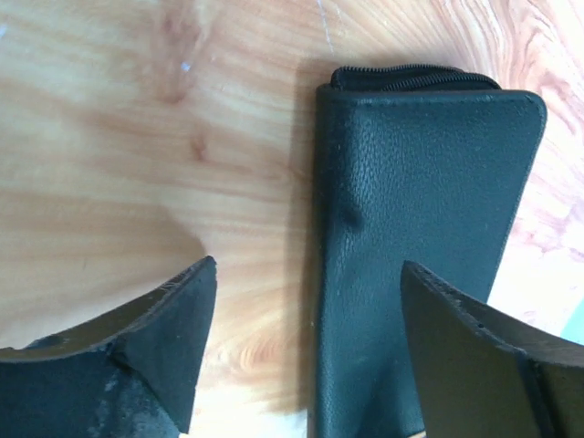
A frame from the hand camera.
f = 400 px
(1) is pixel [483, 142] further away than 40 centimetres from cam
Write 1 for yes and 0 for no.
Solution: 0
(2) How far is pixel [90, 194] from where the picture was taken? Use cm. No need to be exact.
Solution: 12 centimetres, roughly.
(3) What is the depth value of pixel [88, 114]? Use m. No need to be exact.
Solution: 0.11 metres from the camera.
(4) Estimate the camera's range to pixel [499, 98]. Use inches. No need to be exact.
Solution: The camera is 6 inches from pixel [499, 98].
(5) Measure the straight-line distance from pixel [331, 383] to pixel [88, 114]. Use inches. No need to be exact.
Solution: Approximately 7 inches.
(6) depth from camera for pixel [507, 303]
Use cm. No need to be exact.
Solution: That's 41 centimetres.
